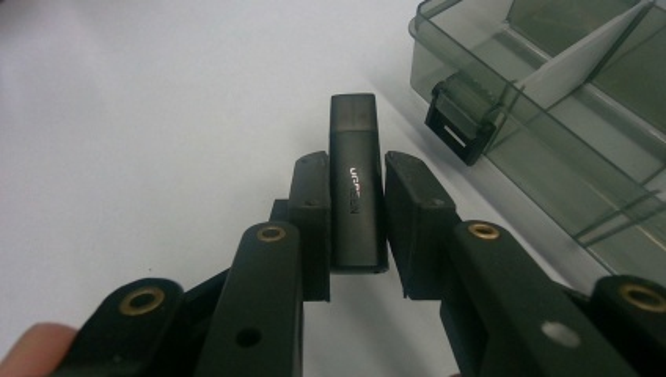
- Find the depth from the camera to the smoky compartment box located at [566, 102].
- roughly 15.0 cm
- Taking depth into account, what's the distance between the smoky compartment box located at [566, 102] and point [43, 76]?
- roughly 27.3 cm
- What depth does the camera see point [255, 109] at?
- roughly 16.6 cm
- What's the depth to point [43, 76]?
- roughly 19.3 cm
